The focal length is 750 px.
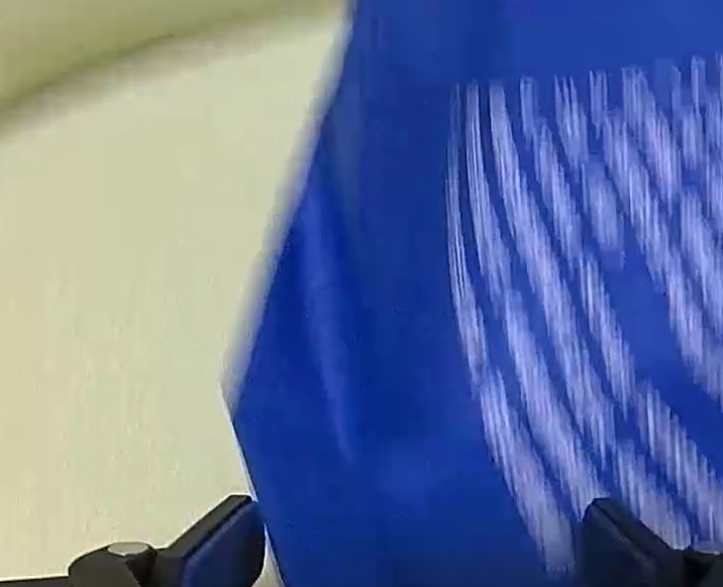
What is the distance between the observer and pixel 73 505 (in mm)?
264

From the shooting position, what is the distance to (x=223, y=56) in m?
0.50

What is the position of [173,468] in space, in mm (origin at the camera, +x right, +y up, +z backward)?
(-70, -63, -265)

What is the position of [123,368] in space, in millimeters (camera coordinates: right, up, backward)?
(-102, -31, -309)

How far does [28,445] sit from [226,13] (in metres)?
0.30

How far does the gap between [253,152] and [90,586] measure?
0.33m

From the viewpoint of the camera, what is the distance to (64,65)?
1.526 feet

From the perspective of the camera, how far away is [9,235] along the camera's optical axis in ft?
1.35

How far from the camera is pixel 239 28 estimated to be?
48.1 centimetres

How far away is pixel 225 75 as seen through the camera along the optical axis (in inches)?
18.87

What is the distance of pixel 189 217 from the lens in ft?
1.23

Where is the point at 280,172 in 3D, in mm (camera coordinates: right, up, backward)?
(-42, 62, -383)

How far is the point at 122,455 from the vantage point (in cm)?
27.6

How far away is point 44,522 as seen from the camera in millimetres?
261

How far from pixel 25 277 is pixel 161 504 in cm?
18.4
